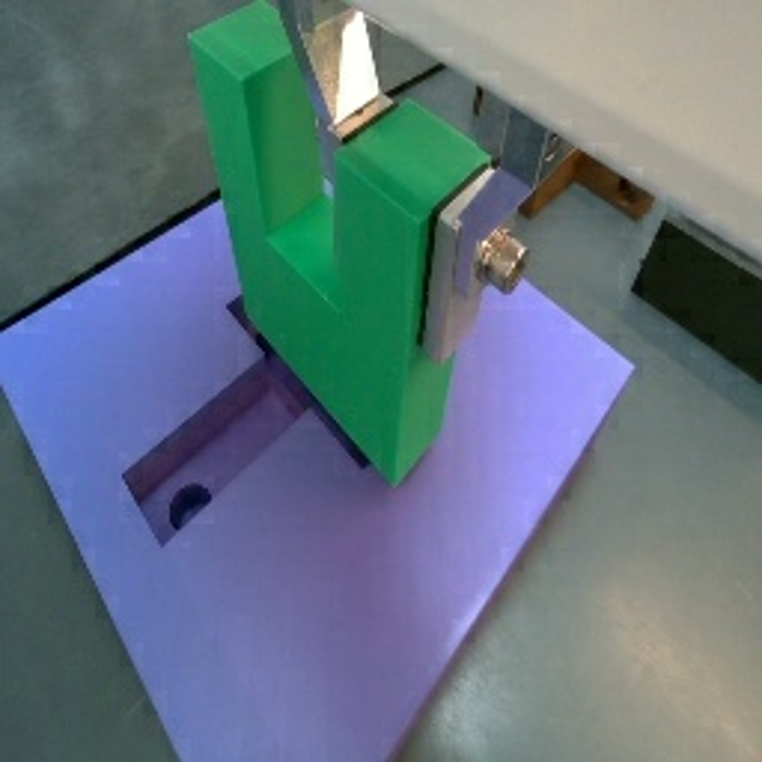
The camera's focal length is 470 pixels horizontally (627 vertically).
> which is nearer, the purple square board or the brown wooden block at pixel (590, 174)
The purple square board
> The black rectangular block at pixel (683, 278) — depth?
Roughly 31.3 centimetres
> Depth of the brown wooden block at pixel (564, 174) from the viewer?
Roughly 38.6 centimetres
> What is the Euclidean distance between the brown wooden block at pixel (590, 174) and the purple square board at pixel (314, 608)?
Roughly 36.8 centimetres
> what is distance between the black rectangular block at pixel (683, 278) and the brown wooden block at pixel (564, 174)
Roughly 11.8 centimetres
